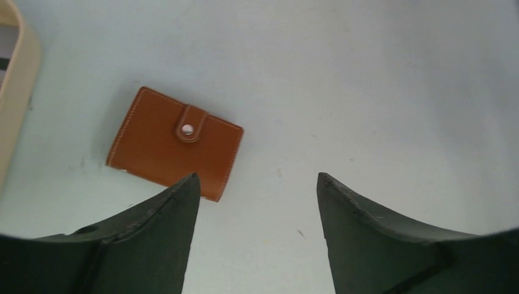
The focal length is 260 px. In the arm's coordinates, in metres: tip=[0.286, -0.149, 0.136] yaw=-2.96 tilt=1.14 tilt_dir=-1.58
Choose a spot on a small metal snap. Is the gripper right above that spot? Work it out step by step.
Small metal snap: pixel (188, 128)
Going straight down, the gripper lands at: (215, 191)
Offset right in the picture ≈ -0.029 m
Offset up in the picture ≈ 0.055 m
Picture right, in the arm's axes = (cos(yaw), sin(yaw)) = (cos(-2.96), sin(-2.96)) = (-0.984, -0.181)
Picture up, in the arm's axes = (-sin(yaw), cos(yaw)) = (0.181, -0.984)
Move = offset right × picture right + offset up × picture up = -0.029 × (-0.984, -0.181) + 0.055 × (0.181, -0.984) = (0.038, -0.049) m
Goal = tip + move = (0.286, -0.149) + (0.038, -0.049) = (0.324, -0.198) m
Distance to move = √(0.038² + (-0.049)²) = 0.062 m
Lined up (within 0.02 m)? 0.062 ≥ 0.02, so no
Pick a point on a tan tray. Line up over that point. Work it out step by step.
Tan tray: pixel (24, 64)
Going straight down, the gripper lands at: (215, 191)
Offset right in the picture ≈ -0.153 m
Offset up in the picture ≈ 0.091 m
Picture right, in the arm's axes = (cos(yaw), sin(yaw)) = (cos(-2.96), sin(-2.96)) = (-0.984, -0.181)
Picture up, in the arm's axes = (-sin(yaw), cos(yaw)) = (0.181, -0.984)
Move = offset right × picture right + offset up × picture up = -0.153 × (-0.984, -0.181) + 0.091 × (0.181, -0.984) = (0.167, -0.062) m
Goal = tip + move = (0.286, -0.149) + (0.167, -0.062) = (0.453, -0.211) m
Distance to move = √(0.167² + (-0.062)²) = 0.178 m
Lined up already (within 0.02 m)? 0.178 ≥ 0.02, so no
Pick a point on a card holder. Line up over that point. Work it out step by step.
Card holder: pixel (175, 141)
Going straight down, the gripper lands at: (215, 191)
Offset right in the picture ≈ -0.038 m
Offset up in the picture ≈ 0.044 m
Picture right, in the arm's axes = (cos(yaw), sin(yaw)) = (cos(-2.96), sin(-2.96)) = (-0.984, -0.181)
Picture up, in the arm's axes = (-sin(yaw), cos(yaw)) = (0.181, -0.984)
Move = offset right × picture right + offset up × picture up = -0.038 × (-0.984, -0.181) + 0.044 × (0.181, -0.984) = (0.045, -0.036) m
Goal = tip + move = (0.286, -0.149) + (0.045, -0.036) = (0.331, -0.185) m
Distance to move = √(0.045² + (-0.036)²) = 0.058 m
Lined up already (within 0.02 m)? 0.058 ≥ 0.02, so no
